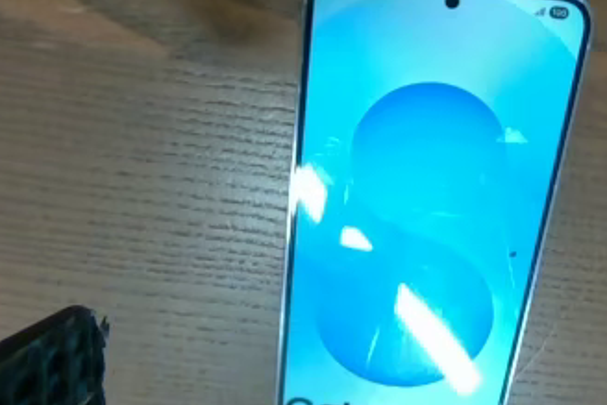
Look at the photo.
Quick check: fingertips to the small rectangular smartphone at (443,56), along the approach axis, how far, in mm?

70 mm

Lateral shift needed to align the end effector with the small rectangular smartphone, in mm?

14 mm to the right

